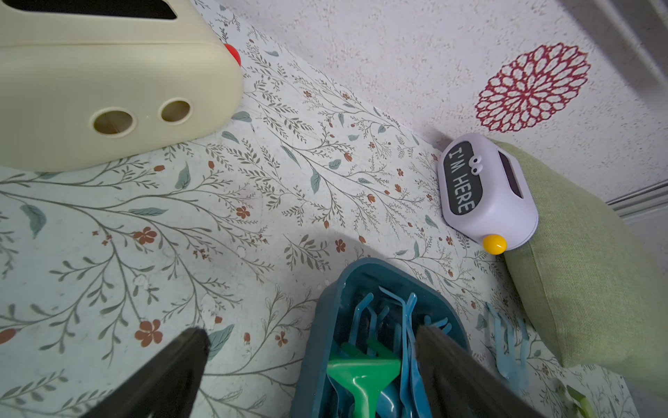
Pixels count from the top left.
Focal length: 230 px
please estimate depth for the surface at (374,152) That's 41.3cm.
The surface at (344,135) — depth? About 39.4cm from the camera.
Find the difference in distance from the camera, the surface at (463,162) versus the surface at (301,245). I'd say 15.7cm.
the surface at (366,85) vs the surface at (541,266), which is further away I think the surface at (366,85).
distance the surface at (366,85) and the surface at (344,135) About 16.6cm, straight-line.
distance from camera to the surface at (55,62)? Approximately 13.5cm.
